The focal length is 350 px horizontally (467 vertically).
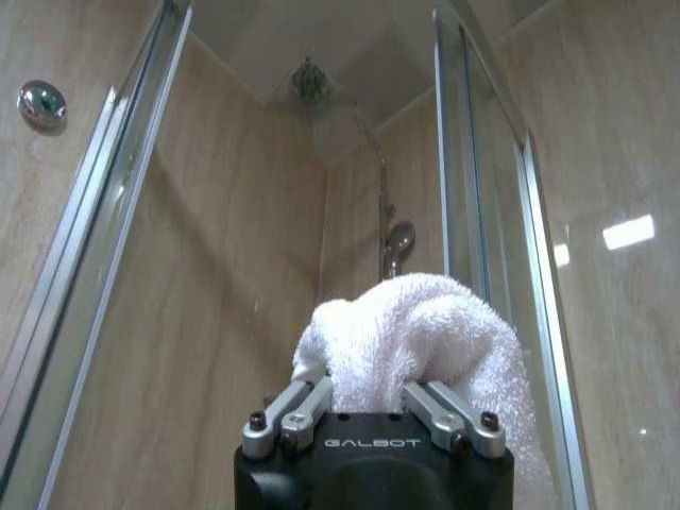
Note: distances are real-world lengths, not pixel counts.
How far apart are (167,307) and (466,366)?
0.998 m

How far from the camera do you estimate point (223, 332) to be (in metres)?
1.087

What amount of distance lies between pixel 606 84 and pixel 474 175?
554 millimetres

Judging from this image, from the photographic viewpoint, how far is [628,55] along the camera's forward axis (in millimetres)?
873

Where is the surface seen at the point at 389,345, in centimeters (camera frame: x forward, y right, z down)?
(16.0, 2.1, 3.0)

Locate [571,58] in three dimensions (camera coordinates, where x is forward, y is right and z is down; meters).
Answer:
(0.978, 0.646, -0.425)

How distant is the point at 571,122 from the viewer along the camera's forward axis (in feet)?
3.034

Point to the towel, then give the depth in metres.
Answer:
(420, 335), 0.160 metres

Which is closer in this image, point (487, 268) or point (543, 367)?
point (487, 268)

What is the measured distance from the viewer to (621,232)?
30.37 inches

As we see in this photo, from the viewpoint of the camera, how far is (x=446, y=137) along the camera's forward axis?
0.629 m

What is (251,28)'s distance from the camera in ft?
3.966

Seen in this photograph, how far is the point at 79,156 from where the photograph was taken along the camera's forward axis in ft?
2.869

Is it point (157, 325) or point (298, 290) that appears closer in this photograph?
point (157, 325)

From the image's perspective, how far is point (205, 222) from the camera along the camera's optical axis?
112.8 centimetres

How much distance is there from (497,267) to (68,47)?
1136mm

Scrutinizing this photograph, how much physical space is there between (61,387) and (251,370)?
2.232ft

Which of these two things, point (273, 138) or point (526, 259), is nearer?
point (526, 259)
